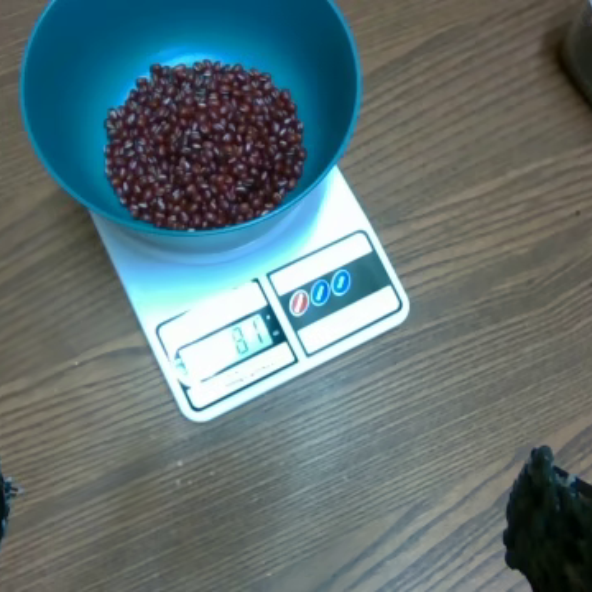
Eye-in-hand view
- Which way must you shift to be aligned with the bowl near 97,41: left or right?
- left
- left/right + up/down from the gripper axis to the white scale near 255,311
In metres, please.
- left 0.007 metres / down 0.075 metres
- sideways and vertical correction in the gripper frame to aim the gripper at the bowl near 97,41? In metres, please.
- left 0.094 metres / up 0.070 metres
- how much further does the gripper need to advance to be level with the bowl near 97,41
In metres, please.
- 0.258 metres
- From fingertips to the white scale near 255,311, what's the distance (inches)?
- 8.8 inches
